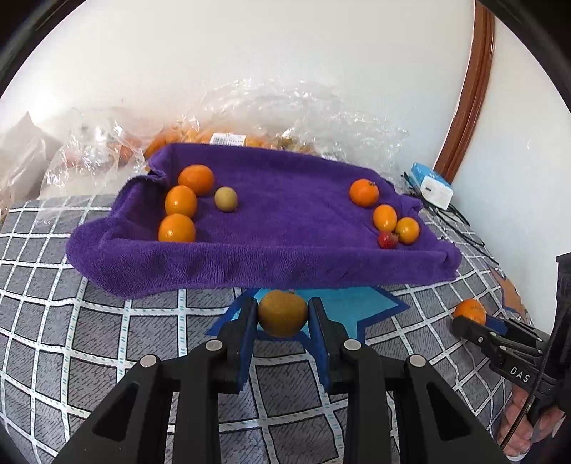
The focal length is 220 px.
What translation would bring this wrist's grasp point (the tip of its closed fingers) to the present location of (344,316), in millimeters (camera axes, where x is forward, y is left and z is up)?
(32, -49, -19)

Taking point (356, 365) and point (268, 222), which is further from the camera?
point (268, 222)

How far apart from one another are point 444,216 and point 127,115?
650mm

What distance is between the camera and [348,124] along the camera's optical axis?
36.4cm

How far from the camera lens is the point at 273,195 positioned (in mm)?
258

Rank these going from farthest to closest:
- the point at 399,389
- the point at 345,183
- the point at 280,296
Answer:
1. the point at 345,183
2. the point at 280,296
3. the point at 399,389

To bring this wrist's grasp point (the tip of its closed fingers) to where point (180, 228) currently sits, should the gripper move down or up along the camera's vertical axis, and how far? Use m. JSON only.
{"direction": "up", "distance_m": 0.049}

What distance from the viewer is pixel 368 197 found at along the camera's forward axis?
27.8 cm

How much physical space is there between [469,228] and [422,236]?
0.32 meters

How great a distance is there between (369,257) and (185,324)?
145mm

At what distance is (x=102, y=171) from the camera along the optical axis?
0.641 ft

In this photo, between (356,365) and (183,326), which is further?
(183,326)

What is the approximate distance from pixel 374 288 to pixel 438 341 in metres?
0.09

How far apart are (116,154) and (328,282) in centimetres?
30.0

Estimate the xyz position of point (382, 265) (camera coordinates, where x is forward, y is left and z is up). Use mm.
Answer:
(176, -86, -15)

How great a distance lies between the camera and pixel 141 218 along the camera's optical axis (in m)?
0.15

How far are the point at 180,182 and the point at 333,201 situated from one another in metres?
0.19

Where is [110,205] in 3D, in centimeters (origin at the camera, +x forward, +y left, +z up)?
(18.2, 18.7, 4.6)

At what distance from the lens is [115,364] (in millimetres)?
91

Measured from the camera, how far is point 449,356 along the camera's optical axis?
14.2 centimetres

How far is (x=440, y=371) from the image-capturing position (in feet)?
0.43

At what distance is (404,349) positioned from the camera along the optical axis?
14.6 cm

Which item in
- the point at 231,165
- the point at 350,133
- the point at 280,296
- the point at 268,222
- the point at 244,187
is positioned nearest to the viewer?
the point at 280,296

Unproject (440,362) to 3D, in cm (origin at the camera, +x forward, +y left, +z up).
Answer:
(13.7, -13.9, -10.1)

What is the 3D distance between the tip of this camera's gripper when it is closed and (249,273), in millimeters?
33

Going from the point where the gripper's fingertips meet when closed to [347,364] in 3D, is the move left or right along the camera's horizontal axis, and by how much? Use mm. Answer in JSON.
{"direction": "right", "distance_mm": 24}
